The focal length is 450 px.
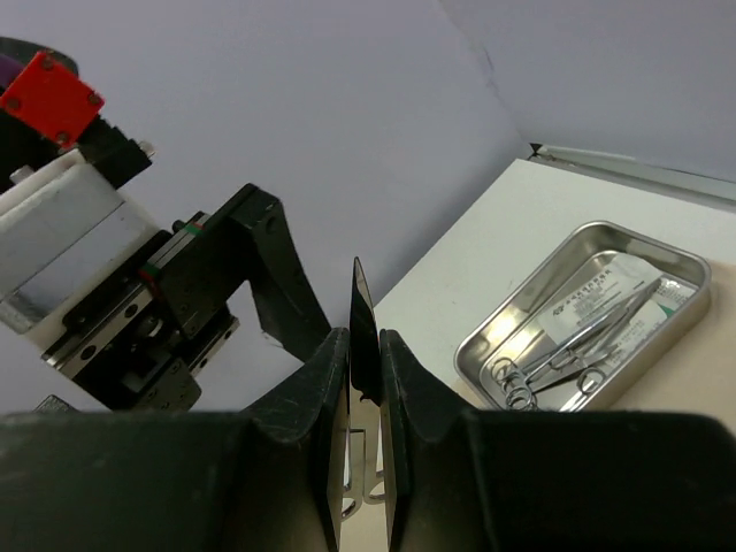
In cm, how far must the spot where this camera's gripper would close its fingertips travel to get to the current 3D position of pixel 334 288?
62.6

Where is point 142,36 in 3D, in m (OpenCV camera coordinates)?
(-0.268, -0.286, 0.538)

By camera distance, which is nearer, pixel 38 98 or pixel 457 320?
pixel 38 98

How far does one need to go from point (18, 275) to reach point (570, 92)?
642 millimetres

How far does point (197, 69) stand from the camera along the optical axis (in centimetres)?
57.3

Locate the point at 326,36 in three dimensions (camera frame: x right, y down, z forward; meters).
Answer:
(-0.053, -0.322, 0.608)

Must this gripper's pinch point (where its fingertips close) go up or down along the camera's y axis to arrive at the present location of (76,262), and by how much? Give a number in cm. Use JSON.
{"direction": "up", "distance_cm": 2.2}

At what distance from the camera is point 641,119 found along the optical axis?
52.8 cm

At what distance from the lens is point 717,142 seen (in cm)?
46.8

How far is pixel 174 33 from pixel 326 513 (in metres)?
0.621

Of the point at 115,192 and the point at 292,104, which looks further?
the point at 292,104

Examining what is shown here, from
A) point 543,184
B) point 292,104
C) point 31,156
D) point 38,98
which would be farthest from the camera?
point 543,184

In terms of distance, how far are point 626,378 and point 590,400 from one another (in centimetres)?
4.2

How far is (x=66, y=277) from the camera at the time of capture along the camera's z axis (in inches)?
4.60

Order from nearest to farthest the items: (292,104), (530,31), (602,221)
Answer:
(602,221)
(530,31)
(292,104)

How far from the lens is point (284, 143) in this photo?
647 mm

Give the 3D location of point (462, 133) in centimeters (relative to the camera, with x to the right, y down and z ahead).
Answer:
(15.9, -22.9, 73.9)

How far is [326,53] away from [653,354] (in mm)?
534

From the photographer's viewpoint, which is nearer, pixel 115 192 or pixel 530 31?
pixel 115 192

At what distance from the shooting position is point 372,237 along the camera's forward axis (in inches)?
29.87

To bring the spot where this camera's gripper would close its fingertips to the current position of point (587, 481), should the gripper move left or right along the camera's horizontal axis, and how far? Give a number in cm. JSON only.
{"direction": "right", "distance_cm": 1.8}

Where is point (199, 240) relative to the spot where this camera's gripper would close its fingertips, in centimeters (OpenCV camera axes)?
(-6.2, -3.2, 2.8)

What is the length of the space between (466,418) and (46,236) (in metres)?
0.118

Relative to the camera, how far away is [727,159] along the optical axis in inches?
18.77

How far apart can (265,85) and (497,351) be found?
18.11 inches

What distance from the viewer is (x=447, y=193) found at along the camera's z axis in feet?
2.545

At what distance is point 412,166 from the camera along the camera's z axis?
732mm
